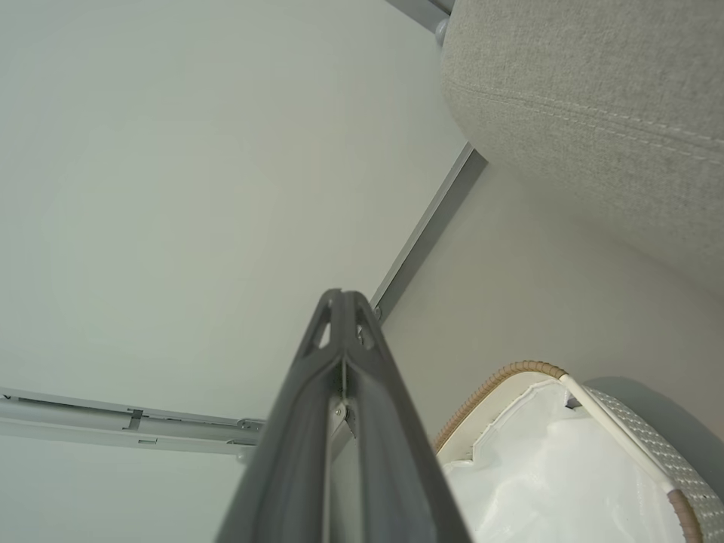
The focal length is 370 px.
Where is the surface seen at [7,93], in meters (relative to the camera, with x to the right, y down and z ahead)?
(-0.515, -0.263, 0.492)

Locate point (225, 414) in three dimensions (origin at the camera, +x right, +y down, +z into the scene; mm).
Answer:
(-359, 375, 915)

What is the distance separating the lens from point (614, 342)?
49.1 centimetres

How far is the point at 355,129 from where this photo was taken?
0.647 m

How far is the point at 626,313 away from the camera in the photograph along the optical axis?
490 mm

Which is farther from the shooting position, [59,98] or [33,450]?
[33,450]

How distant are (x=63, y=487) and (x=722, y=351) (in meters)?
1.025

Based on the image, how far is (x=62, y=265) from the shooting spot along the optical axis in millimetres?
629

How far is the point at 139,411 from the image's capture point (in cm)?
84.4

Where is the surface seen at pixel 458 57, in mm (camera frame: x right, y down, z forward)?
(90, -200, 365)

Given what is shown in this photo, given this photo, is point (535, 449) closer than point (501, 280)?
Yes

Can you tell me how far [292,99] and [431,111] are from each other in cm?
23.7

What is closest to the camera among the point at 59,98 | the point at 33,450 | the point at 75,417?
the point at 59,98

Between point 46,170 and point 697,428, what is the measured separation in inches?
36.92

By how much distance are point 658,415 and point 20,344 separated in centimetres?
106.8

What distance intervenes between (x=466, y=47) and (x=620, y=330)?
1.291 feet

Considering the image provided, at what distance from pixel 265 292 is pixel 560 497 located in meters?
0.594

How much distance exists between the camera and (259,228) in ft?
2.270

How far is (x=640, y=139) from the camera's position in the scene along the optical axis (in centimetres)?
19.5

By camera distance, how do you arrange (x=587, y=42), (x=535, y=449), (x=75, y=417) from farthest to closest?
(x=75, y=417), (x=535, y=449), (x=587, y=42)

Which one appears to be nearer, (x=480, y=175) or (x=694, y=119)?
(x=694, y=119)

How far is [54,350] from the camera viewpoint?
70.4 centimetres

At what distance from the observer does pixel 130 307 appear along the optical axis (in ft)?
2.321
